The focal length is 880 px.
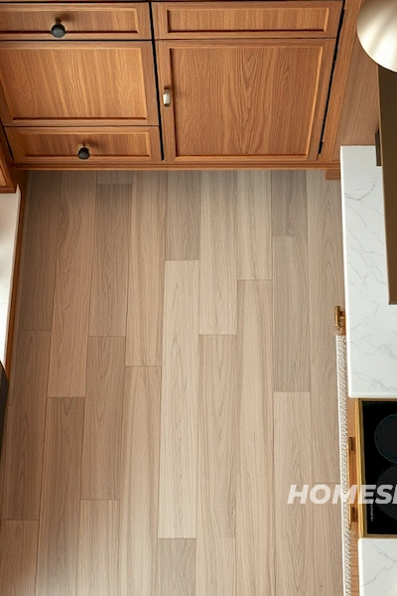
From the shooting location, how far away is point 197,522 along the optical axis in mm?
2957

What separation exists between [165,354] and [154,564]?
72 centimetres

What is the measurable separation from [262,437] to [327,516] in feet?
1.11

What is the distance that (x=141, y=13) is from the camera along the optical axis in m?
2.57

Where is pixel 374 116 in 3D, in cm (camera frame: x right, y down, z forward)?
(59, -61, 293)

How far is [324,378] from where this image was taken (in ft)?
10.3

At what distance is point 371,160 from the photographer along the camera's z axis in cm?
304

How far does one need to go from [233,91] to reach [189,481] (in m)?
1.32

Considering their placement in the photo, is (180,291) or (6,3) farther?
(180,291)

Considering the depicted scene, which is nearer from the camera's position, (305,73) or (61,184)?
(305,73)

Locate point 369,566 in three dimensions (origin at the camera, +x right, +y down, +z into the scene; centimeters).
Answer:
(47, 74, 244)

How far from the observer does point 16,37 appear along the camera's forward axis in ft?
8.76

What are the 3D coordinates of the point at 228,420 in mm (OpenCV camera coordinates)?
(106, 427, 3087)

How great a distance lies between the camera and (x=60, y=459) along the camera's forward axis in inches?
120

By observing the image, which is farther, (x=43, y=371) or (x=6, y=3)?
(x=43, y=371)

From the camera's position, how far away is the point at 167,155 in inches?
128

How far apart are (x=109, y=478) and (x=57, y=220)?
1.01 metres

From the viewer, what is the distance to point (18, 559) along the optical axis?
293cm

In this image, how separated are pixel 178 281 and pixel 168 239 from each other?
0.18 meters

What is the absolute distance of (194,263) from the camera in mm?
3320

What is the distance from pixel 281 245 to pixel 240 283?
0.72ft
